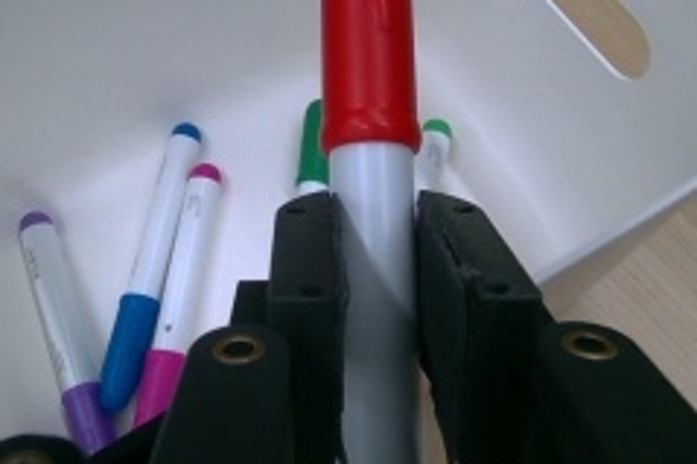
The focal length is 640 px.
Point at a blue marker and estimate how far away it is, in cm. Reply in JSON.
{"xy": [147, 272], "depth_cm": 27.5}
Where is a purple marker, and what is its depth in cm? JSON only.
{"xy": [56, 337], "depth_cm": 26.9}
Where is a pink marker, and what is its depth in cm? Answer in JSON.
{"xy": [182, 293], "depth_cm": 27.3}
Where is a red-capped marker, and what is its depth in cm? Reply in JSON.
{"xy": [368, 36], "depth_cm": 11.3}
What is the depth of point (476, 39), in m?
0.286
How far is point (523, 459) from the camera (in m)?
0.076
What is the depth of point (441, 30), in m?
0.301
